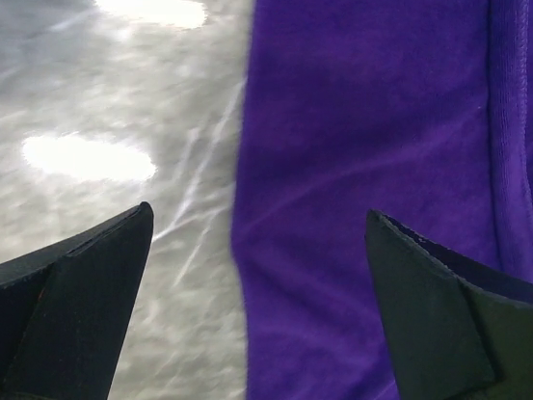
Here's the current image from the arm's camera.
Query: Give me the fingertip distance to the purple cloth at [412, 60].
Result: 149 millimeters
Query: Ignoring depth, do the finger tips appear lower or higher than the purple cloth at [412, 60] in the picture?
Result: lower
